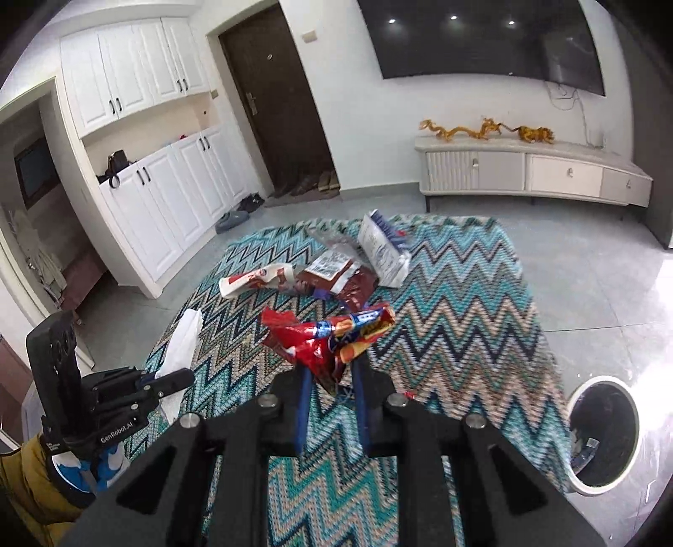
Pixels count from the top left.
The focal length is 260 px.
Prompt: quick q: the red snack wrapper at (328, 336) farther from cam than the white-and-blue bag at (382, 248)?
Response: no

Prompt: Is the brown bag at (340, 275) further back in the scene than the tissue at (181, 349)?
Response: yes

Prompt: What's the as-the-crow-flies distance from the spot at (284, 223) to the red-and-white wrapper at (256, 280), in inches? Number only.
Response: 61.0

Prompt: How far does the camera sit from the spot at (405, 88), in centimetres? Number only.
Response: 115.9

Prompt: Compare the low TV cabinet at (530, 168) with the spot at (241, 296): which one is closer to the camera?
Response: spot at (241, 296)

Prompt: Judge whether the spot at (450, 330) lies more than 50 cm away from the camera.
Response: no

